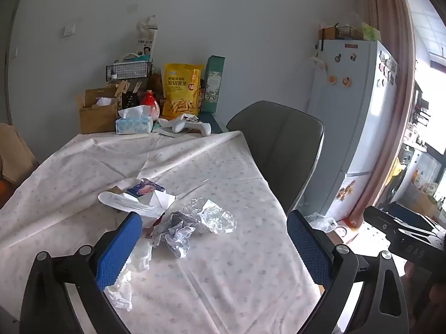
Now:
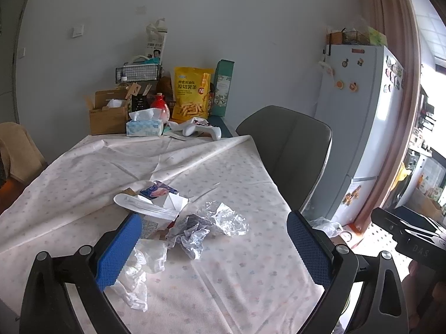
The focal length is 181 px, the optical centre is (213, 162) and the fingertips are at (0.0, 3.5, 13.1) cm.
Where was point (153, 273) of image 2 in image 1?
[139, 272]
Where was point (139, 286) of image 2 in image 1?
[124, 285]
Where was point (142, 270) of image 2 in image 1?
[127, 269]
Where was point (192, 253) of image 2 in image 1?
[178, 251]
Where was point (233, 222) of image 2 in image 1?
[221, 220]
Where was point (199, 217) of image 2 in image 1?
[183, 214]
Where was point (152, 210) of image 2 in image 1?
[137, 208]
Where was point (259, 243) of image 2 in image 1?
[248, 241]
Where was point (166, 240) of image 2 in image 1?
[151, 238]
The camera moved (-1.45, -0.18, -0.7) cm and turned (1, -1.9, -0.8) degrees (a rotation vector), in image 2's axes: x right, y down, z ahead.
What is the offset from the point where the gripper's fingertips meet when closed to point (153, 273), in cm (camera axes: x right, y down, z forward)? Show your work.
In image 1: (139, 272)
Lens distortion: too large to triangulate
Depth by eye ≈ 20.1 cm
Right of the camera ≈ -8.1 cm
Down from the camera ≈ 15.1 cm
Offset = (right, down, depth) - fingertips = (-8.1, 15.1, 20.1) - (0.0, 3.5, 13.1) = (-8.1, 11.6, 7.0) cm
Between the fingers? no
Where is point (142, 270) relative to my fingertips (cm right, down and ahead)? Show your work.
In image 1: (127, 269)
Lens distortion: too large to triangulate
Depth by eye ≈ 20.0 cm
Right of the camera ≈ -9.7 cm
Down from the camera ≈ 14.8 cm
Offset = (right, down, depth) - fingertips = (-9.7, 14.8, 20.0) - (0.0, 3.5, 13.1) = (-9.7, 11.3, 6.9) cm
Between the fingers? no
